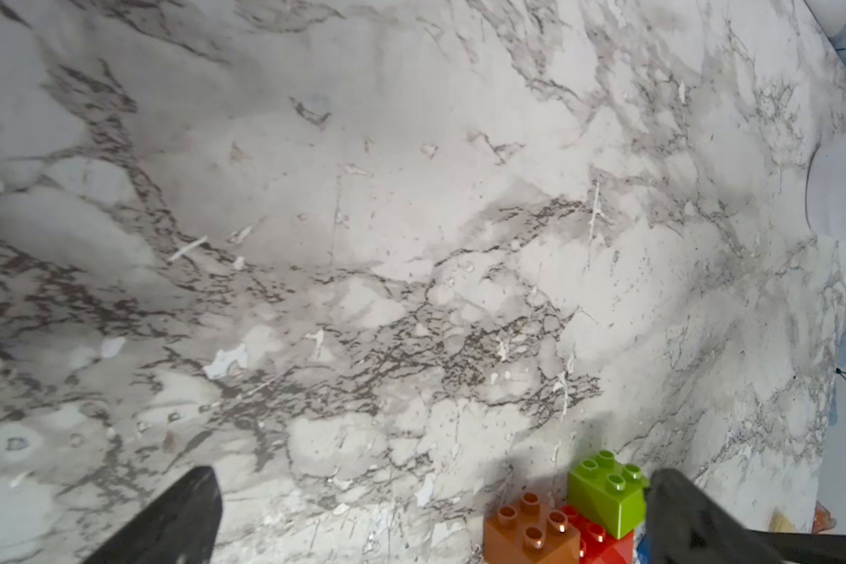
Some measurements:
(1) From the camera's perspective, should a hand pushing the orange brick at pixel (530, 534) sideways toward the gripper start on its left or right side?
Solution: right
(2) If the gripper slid straight sideways into the lime green brick at pixel (604, 483), which side of the lime green brick at pixel (604, 483), as the camera sees it, would take the hit, left or right?
Solution: left
(3) Would pushing the lime green brick at pixel (604, 483) toward the gripper mean moving it rightward in the camera's view?
Solution: no
